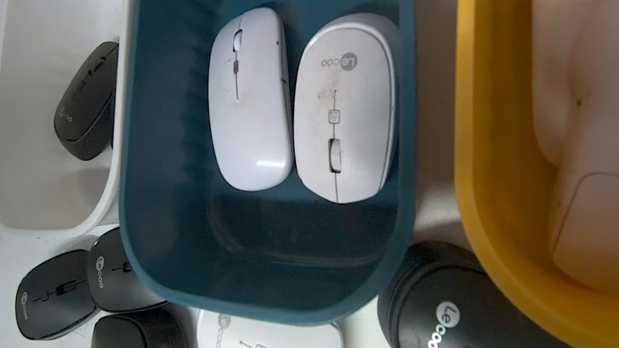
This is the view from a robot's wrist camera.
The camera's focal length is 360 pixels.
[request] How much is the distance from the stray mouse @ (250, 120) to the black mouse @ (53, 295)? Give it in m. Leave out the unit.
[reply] 0.223
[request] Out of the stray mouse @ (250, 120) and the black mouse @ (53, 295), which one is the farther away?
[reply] black mouse
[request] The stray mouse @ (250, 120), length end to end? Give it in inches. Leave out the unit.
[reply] 4.2
